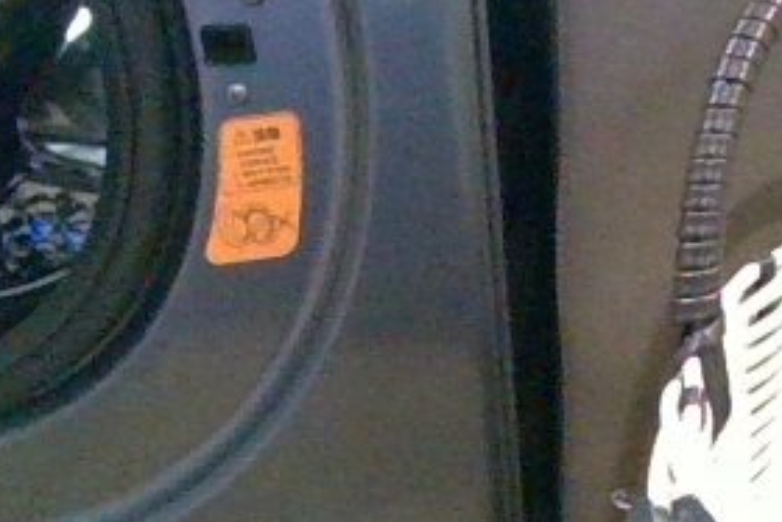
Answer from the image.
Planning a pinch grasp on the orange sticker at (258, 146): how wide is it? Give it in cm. 3.1
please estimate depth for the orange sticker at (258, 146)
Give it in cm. 41.1
